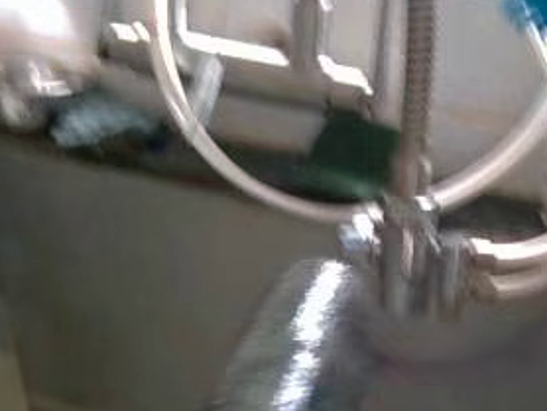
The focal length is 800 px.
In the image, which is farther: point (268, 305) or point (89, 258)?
point (89, 258)

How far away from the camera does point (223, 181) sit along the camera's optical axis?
525mm

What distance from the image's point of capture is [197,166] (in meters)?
0.543

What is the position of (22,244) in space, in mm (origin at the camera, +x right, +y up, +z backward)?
(-181, -30, -615)

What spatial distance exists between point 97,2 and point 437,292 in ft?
1.206

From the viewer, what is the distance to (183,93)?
1.667 feet

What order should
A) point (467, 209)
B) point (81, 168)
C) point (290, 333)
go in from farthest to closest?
1. point (81, 168)
2. point (467, 209)
3. point (290, 333)

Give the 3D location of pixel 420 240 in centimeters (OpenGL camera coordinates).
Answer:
(6.5, -1.5, -34.3)

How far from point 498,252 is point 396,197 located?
0.174ft

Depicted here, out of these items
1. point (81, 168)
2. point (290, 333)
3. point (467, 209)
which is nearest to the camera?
point (290, 333)

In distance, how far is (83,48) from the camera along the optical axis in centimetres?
62.0

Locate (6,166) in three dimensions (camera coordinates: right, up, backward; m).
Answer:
(-0.184, 0.026, -0.594)

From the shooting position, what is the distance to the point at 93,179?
0.563m

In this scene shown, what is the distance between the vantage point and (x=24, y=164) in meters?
0.587

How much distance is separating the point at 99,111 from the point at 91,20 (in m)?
0.076

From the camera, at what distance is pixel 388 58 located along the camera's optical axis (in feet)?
1.591

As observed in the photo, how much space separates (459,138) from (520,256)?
6.63 inches

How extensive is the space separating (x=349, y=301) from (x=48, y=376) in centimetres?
60.9

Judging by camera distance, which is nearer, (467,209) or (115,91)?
(467,209)

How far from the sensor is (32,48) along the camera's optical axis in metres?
0.635

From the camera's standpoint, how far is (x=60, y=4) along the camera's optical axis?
616mm

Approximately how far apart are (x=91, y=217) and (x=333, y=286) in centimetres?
50.6
